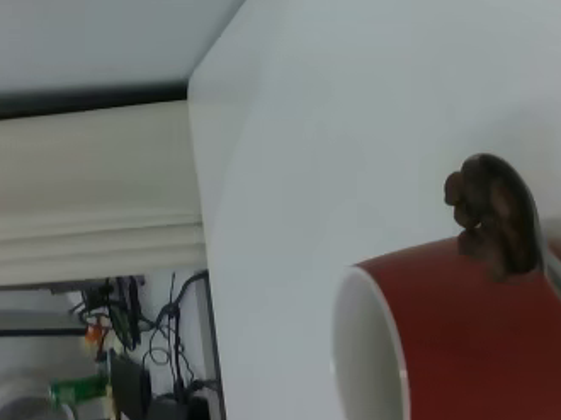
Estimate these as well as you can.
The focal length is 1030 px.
Let me know whether the spot at pixel (x=369, y=381) is farther from the camera than 66 centimetres. Reply YES or NO. -> NO
How much farther from the camera is the spot at pixel (x=99, y=417) than the spot at pixel (x=85, y=65)? -> 150.3 centimetres
From this vantage point, how far off is the spot at pixel (x=271, y=116)? -> 76.3 centimetres
So how far away from us is the spot at pixel (x=67, y=259) in this picture? -> 96.7 centimetres
Tell me if the spot at pixel (x=75, y=211) is beyond 200 centimetres from the camera. Reply YES or NO. -> NO
Give the 3D distance separating the spot at pixel (x=99, y=417) and the spot at pixel (x=271, y=116). -> 180.7 centimetres
Estimate the distance between the camera and the spot at pixel (x=104, y=327). -> 210.2 centimetres
Taking depth into account, what's the distance between the spot at pixel (x=67, y=259) and the spot at pixel (x=85, y=65)? -> 18.1 centimetres
